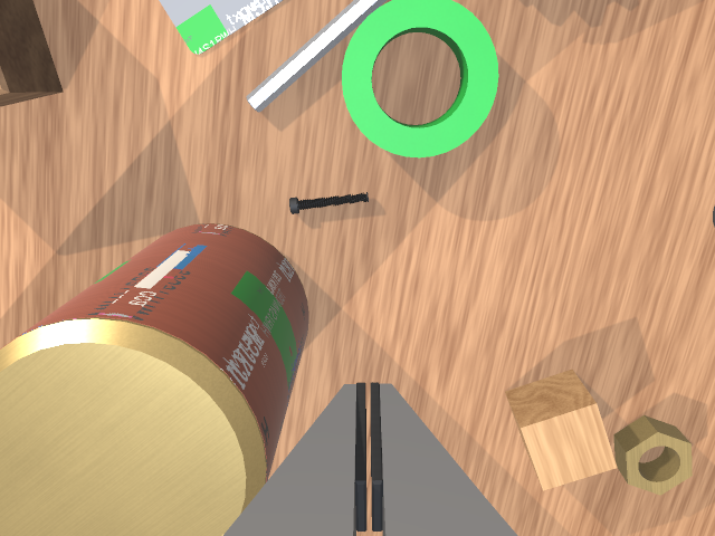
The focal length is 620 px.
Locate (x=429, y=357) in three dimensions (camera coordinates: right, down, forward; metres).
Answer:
(0.029, 0.037, 0.253)

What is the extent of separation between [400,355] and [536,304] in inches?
2.29

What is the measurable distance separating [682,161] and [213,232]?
0.570 feet

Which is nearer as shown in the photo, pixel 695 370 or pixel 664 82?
pixel 664 82

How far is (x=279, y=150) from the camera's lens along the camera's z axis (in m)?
0.23

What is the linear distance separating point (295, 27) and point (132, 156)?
0.08m

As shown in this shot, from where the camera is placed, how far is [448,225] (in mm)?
238

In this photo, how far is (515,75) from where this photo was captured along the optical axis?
22.2cm

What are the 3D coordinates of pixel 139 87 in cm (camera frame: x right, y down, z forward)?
(-8.0, -6.6, 22.7)

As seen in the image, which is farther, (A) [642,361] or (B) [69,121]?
(A) [642,361]

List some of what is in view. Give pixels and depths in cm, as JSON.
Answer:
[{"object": "nut", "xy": [658, 468], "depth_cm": 25.9}, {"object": "bolt", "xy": [325, 201], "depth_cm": 23.2}, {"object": "can", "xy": [153, 392], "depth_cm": 13.8}, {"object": "block", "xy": [561, 429], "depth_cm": 22.9}]

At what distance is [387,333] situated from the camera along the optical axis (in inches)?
9.88

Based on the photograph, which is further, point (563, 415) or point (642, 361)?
point (642, 361)

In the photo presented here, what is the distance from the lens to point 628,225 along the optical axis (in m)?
0.24

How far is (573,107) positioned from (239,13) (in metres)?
0.12

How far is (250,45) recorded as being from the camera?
22.1 centimetres

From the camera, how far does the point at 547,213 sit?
23.6cm

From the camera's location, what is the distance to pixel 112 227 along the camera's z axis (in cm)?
24.1
